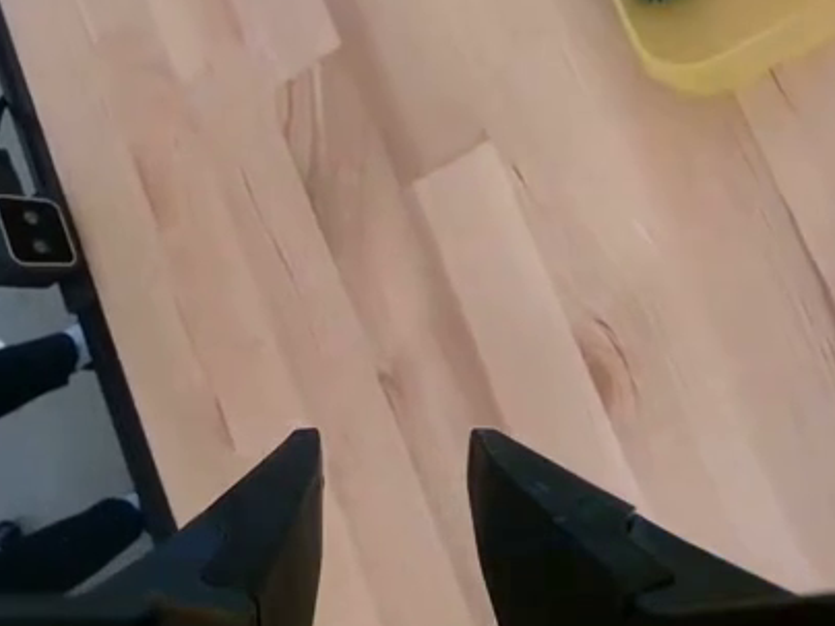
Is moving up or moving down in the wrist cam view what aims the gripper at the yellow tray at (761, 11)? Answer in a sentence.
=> Shift up.
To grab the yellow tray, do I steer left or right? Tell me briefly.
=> Right, judging by the image.
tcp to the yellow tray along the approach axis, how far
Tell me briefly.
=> Still 195 millimeters.
